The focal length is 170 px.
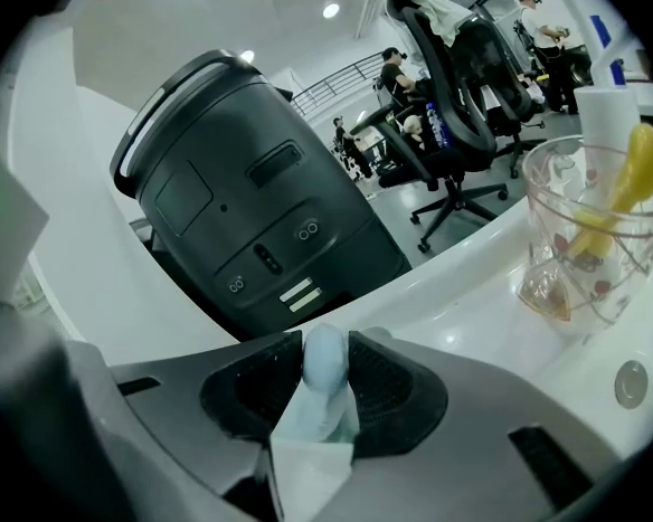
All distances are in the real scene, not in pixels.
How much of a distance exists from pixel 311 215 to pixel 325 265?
123 millimetres

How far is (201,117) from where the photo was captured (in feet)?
0.829

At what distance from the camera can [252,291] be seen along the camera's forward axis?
0.411 meters

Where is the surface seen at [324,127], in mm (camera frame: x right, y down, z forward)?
(-60, -4220, 4485)

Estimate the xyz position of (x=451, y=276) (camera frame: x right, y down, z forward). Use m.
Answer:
(0.103, 0.014, 0.122)

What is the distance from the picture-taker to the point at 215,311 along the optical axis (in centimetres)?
44.7

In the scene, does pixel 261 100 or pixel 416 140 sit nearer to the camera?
pixel 261 100

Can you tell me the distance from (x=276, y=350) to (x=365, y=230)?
1.213ft

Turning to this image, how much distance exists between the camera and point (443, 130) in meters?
0.478

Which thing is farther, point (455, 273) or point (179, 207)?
point (179, 207)

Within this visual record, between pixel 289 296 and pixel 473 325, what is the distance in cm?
38.5

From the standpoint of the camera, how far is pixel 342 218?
0.383 meters

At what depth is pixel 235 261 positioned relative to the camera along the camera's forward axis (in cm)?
37.8

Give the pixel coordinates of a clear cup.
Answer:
[595, 238]

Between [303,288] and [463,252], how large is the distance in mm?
350

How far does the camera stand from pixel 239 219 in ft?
1.127

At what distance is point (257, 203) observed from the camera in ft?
1.107

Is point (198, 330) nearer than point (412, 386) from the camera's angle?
No
